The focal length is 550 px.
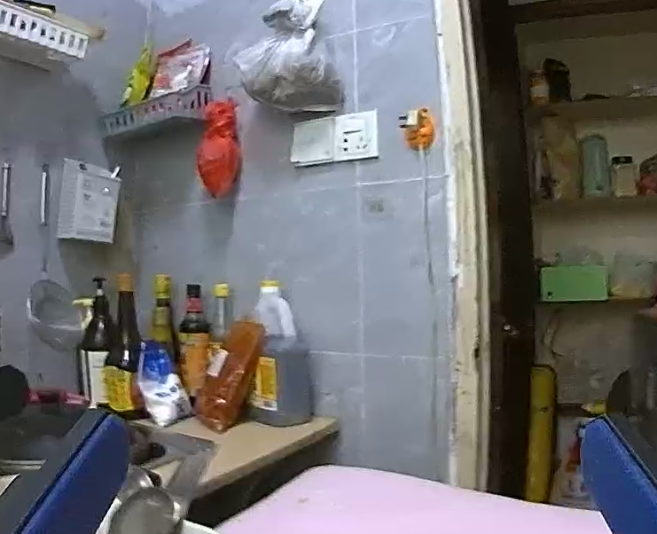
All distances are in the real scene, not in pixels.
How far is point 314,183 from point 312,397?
1.296 ft

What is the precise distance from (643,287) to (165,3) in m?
1.816

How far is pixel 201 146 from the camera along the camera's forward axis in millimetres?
1037

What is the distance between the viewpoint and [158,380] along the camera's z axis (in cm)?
93.9

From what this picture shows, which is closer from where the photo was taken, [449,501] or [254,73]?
[449,501]

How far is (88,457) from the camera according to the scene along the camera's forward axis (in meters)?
0.092

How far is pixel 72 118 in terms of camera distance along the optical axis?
106.8 centimetres

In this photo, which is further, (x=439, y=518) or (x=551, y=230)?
(x=551, y=230)

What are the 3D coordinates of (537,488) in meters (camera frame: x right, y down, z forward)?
(0.717, 0.771, 1.682)

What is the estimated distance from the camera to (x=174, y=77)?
1053mm

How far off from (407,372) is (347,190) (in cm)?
33.5

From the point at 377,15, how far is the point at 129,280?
2.207 feet

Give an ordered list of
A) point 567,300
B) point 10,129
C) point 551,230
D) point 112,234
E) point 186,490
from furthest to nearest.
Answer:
point 551,230 → point 567,300 → point 112,234 → point 10,129 → point 186,490

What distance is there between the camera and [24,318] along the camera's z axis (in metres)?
0.957

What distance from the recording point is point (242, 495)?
0.766 meters

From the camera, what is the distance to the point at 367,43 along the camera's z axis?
0.948m

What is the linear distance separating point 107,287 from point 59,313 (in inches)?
4.96

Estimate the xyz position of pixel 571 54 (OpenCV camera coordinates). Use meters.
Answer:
(1.002, -0.879, 1.980)

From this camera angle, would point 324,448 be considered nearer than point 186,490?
No

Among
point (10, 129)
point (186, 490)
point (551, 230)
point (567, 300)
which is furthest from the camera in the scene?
point (551, 230)

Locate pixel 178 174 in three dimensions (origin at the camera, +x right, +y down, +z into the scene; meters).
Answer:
(-0.331, -0.203, 1.162)

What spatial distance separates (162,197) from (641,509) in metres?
1.200

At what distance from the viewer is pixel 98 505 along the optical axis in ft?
0.305
